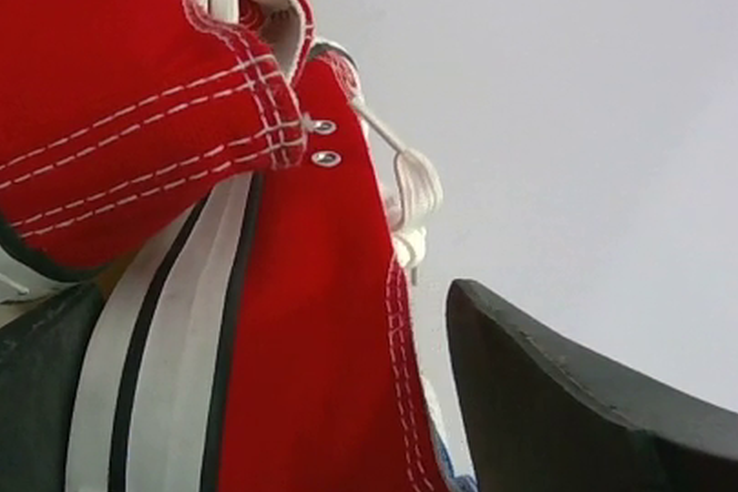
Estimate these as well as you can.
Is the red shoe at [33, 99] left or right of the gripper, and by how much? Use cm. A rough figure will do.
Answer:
It comes to 4 centimeters left.
